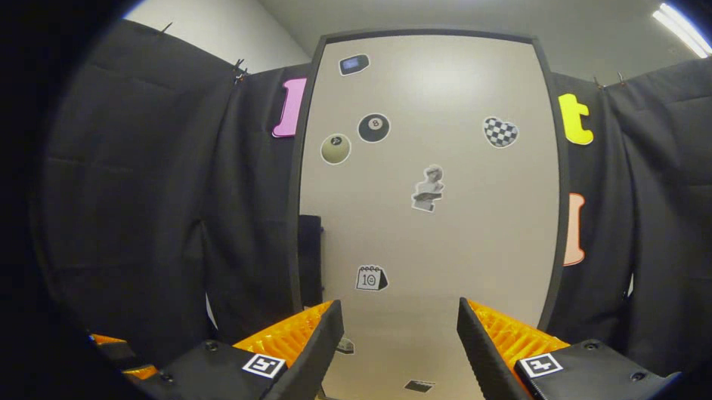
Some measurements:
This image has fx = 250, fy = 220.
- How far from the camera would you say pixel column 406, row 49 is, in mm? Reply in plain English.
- The camera sees pixel column 406, row 49 at a depth of 295 mm.
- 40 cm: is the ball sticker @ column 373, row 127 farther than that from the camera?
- no
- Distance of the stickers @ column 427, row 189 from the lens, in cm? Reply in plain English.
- The stickers @ column 427, row 189 is at a depth of 28.3 cm.
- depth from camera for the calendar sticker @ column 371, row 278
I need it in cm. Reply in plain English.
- In this image, the depth of the calendar sticker @ column 371, row 278 is roughly 29.9 cm.
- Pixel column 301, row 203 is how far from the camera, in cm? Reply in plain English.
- Pixel column 301, row 203 has a depth from the camera of 32.3 cm.
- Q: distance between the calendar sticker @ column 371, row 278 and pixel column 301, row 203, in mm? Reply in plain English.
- The Euclidean distance from the calendar sticker @ column 371, row 278 to pixel column 301, row 203 measures 146 mm.
